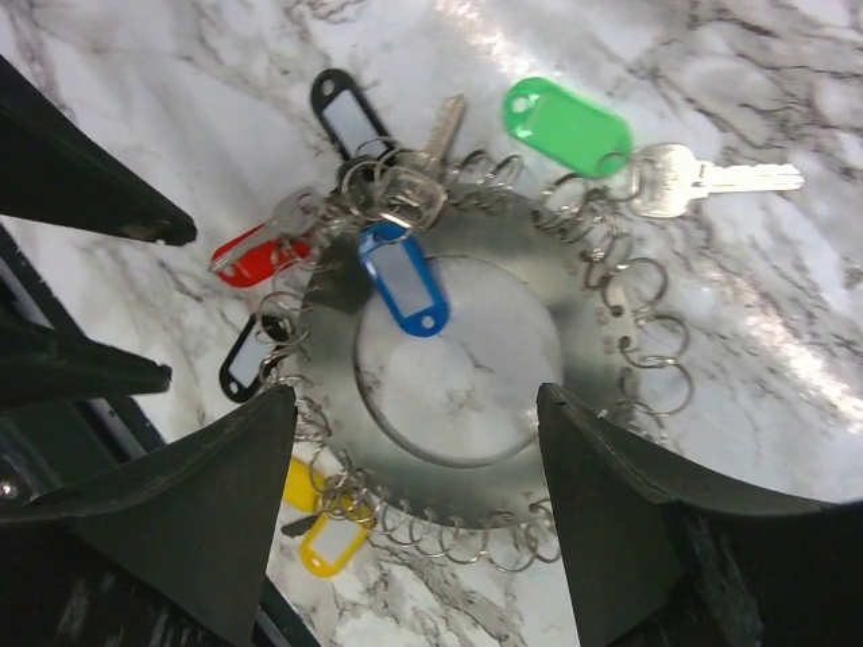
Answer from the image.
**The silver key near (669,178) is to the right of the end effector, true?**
yes

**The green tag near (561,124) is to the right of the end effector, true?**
yes

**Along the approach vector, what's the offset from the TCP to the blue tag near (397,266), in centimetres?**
Still 7.1 centimetres.

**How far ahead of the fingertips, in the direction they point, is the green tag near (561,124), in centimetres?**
Around 9.5 centimetres forward.

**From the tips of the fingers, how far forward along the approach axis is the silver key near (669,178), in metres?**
Around 0.074 metres forward.

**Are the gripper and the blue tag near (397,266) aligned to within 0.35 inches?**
no

